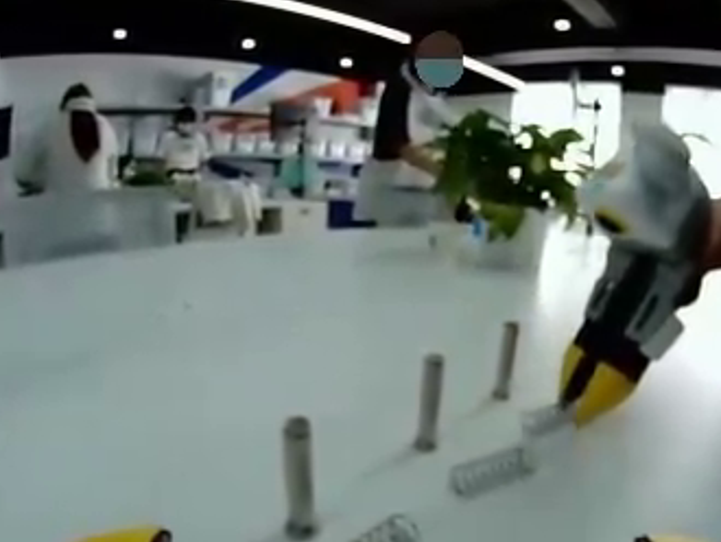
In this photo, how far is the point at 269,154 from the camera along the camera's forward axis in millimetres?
4231

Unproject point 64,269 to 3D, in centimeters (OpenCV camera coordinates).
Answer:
(-61.1, -1.9, 81.3)

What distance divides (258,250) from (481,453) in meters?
0.877

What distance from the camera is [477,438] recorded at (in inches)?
10.80

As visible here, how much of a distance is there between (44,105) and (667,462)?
4909 mm

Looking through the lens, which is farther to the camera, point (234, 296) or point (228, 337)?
point (234, 296)

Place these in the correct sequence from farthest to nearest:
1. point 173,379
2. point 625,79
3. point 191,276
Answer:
point 625,79 > point 191,276 > point 173,379

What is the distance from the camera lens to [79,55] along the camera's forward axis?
3.540m

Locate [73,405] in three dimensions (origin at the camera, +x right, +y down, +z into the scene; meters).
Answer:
(-0.220, 0.092, 0.290)

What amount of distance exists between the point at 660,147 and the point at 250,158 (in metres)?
4.244

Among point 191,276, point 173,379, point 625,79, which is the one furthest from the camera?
point 625,79

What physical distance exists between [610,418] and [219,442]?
0.273 metres

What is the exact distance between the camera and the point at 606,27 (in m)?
3.482

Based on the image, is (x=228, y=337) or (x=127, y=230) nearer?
(x=228, y=337)

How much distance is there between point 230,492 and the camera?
214 millimetres

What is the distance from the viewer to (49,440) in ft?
0.787

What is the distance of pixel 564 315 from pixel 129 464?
539 millimetres

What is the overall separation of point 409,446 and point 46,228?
1123 millimetres

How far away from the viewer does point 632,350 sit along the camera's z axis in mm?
257

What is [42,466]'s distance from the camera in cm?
21.1

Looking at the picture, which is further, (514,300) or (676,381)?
(514,300)

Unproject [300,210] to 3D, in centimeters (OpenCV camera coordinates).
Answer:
(-44.7, -44.6, 339.2)

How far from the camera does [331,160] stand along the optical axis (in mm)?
4569
